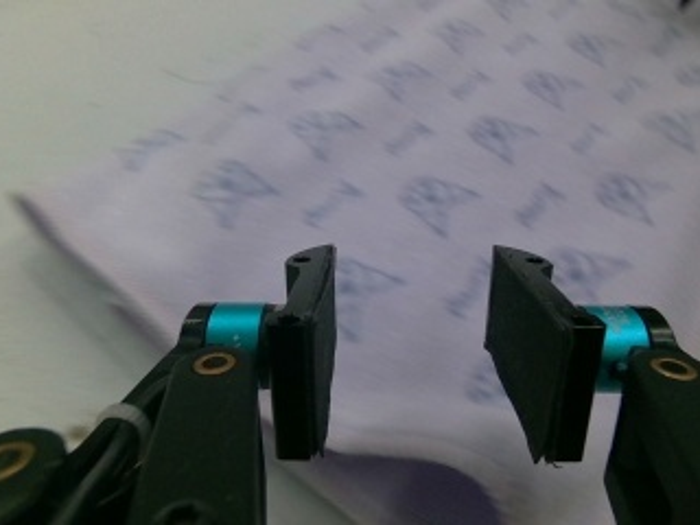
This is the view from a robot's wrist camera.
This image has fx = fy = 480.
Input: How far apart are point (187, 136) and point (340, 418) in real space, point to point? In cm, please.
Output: around 15.7 centimeters
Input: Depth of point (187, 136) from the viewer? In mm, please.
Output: around 226 millimeters
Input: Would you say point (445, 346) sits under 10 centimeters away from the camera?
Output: no
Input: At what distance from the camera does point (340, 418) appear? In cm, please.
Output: around 13.4 centimeters
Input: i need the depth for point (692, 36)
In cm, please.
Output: around 31.1 centimeters
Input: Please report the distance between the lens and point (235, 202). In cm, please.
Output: around 20.1 centimeters
